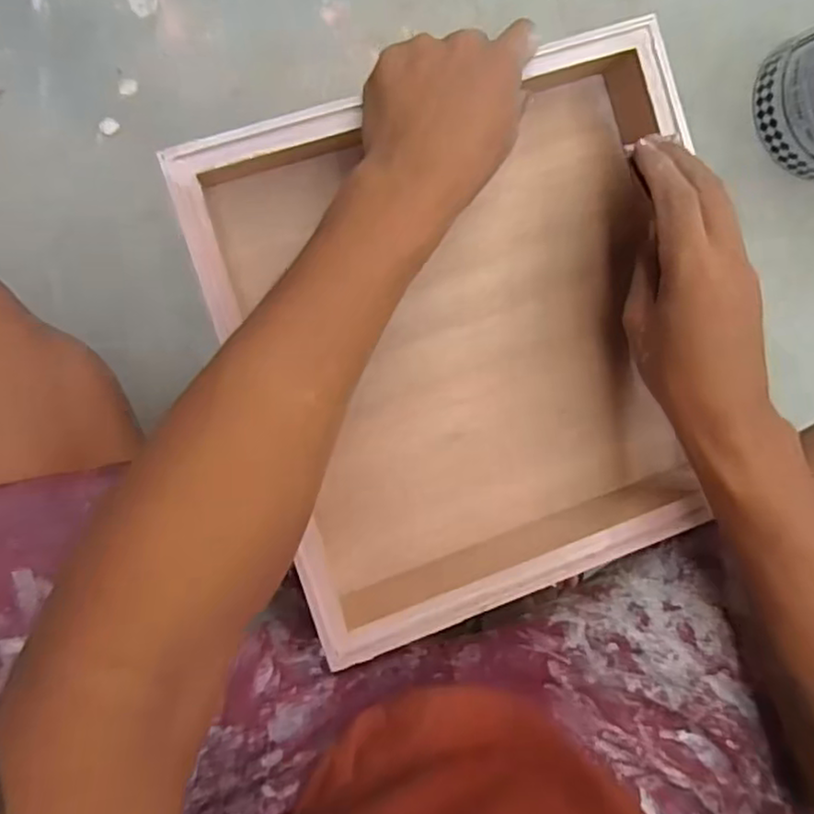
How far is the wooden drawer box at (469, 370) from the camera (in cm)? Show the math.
Edges: (340, 99), (507, 604)
True size ≈ 34.2 cm
Size in the image = sqrt((507 - 340)^2 + (604 - 99)^2) = 532 px
Focal length ≈ 650 px
Distance = focal length * true size / size in the image = 650 * 34.2 / 532 = 41.8 cm
